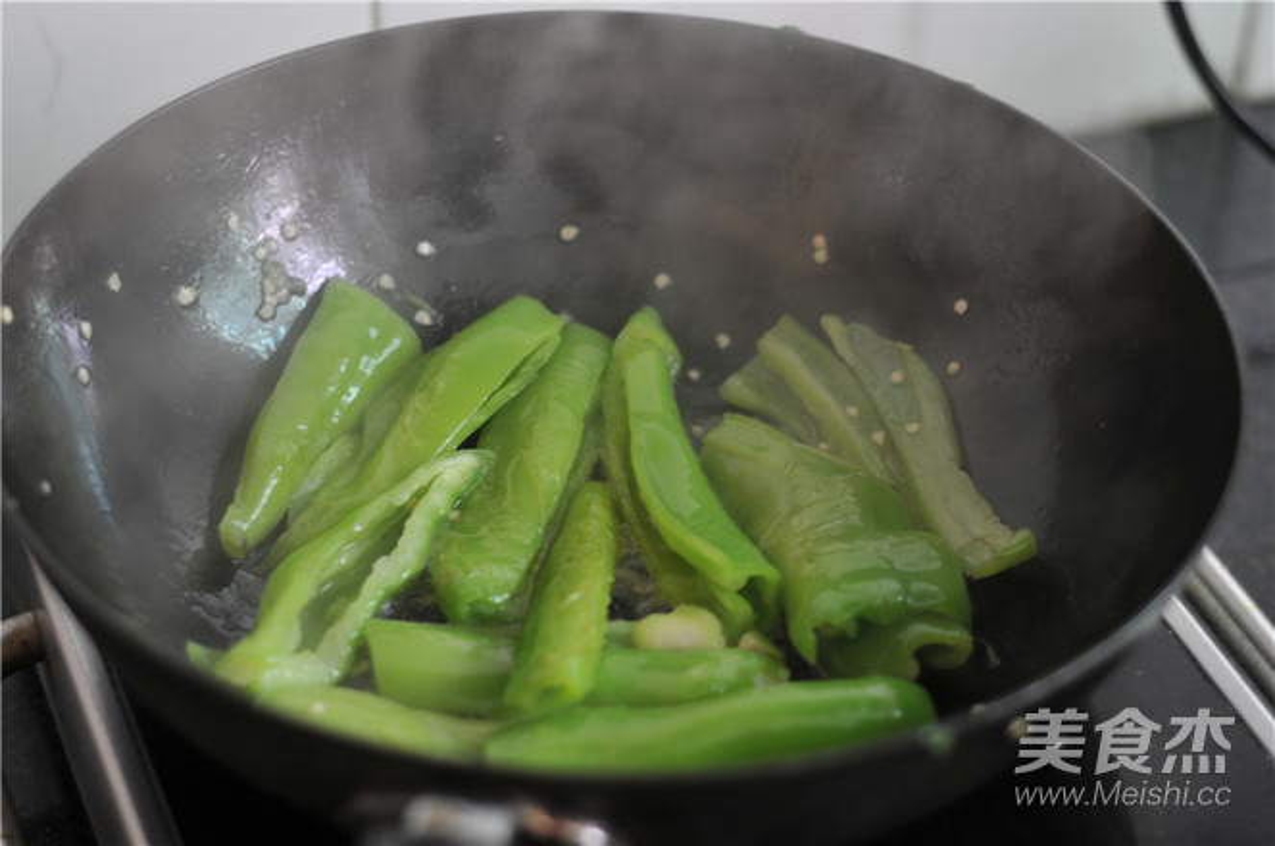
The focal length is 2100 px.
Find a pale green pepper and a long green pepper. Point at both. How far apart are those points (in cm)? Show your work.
Pale green pepper: at (522, 481), depth ≈ 61.4 cm
Long green pepper: at (714, 727), depth ≈ 51.0 cm
Offset in the image plane ≈ 7.7 cm
Depth offset = 61.4 − 51.0 = 10.4 cm
Total distance = √(offset in the image plane² + depth offset²) = √(7.7² + 10.4²) = 12.9 cm
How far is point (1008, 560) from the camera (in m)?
0.610
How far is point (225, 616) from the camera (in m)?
0.599
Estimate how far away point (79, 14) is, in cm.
69.7
